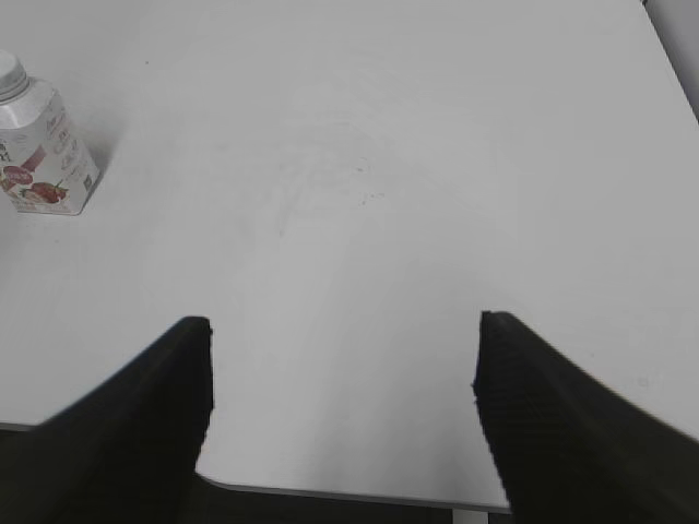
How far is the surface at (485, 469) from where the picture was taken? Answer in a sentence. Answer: From the viewpoint of this photo, the surface at (485, 469) is 32.4 cm away.
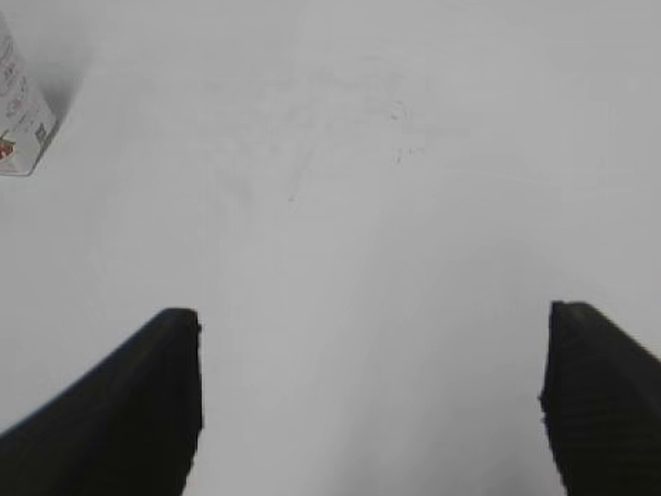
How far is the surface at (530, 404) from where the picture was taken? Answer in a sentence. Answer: From the viewpoint of this photo, the surface at (530, 404) is 35.2 cm away.
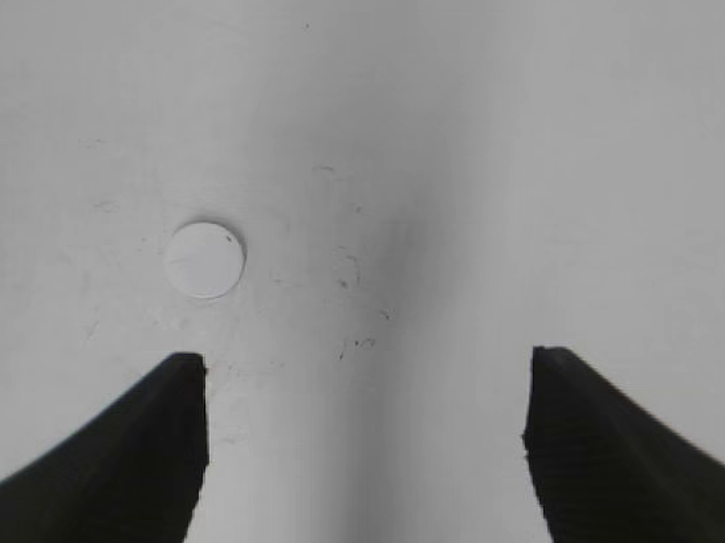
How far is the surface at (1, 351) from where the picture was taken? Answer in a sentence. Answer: From the viewpoint of this photo, the surface at (1, 351) is 32.2 cm away.
